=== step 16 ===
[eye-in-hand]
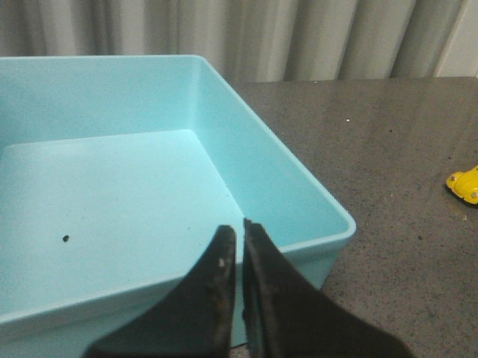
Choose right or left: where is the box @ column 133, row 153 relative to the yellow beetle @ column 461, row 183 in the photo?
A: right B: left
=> B
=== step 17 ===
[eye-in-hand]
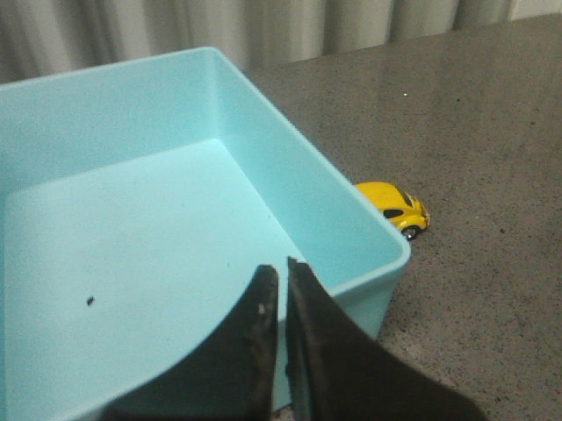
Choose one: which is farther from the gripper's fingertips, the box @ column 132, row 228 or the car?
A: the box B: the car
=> A
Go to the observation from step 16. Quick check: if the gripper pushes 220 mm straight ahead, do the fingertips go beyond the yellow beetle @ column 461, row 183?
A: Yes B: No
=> B
